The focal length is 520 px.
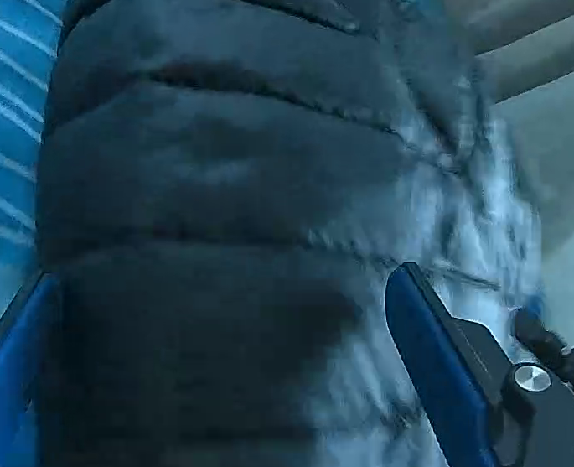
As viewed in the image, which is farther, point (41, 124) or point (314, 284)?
point (41, 124)

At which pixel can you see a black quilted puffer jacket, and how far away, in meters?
(237,168), 0.126 meters

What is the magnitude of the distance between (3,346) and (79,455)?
38 mm

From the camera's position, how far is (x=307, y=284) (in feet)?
0.41

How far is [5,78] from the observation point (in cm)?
15.1

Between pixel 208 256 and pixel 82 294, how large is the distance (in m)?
0.03

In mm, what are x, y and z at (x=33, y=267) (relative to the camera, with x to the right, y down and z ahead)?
(-78, 13, 146)

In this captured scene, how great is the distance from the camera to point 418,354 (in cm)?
10.7

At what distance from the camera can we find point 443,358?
0.10 metres

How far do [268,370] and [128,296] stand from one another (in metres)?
0.04

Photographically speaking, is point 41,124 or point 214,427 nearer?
point 214,427

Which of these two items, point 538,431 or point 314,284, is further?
point 314,284

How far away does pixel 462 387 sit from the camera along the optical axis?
3.41 inches

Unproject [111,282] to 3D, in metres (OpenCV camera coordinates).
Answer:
(-0.040, 0.012, 0.115)

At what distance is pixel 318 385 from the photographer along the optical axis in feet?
0.39

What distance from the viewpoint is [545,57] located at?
35.50 inches

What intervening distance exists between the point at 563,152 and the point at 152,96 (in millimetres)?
914

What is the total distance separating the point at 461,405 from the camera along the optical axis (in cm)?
8.6
